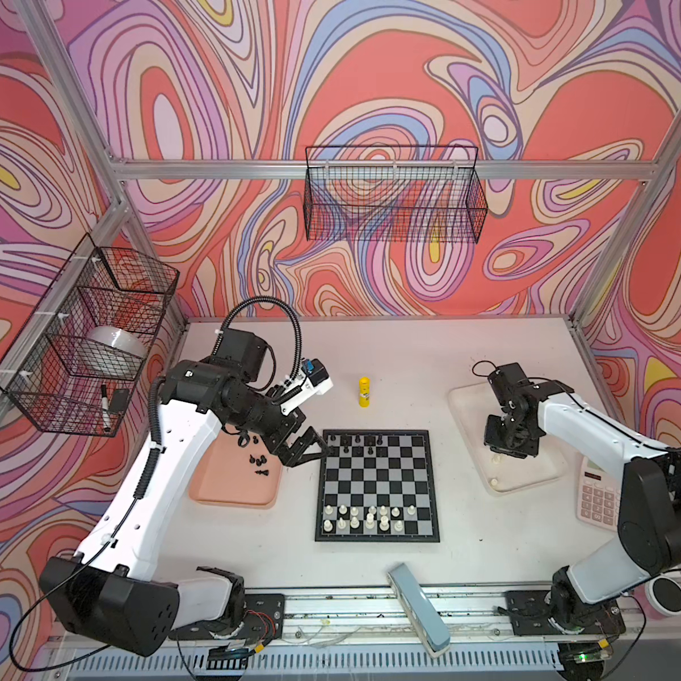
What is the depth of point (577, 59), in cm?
79.3
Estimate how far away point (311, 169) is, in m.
0.90
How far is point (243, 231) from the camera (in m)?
1.06
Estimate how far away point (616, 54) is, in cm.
78.4
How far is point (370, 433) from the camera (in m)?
0.96
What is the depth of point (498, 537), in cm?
84.6
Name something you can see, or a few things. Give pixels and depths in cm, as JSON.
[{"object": "silver tape roll", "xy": [118, 339], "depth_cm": 75.3}, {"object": "grey stapler", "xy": [427, 622], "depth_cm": 69.5}]
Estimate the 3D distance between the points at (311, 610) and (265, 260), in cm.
82.9
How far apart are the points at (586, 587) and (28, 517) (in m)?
0.90
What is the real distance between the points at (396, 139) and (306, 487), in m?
0.79
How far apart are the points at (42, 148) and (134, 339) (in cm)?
37.2
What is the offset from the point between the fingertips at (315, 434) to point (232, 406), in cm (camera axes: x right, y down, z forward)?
-8.1, -7.1, -19.3
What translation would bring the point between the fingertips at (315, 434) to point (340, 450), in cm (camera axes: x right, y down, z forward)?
3.2, 7.7, 22.9
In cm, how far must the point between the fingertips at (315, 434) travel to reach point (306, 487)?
25.7
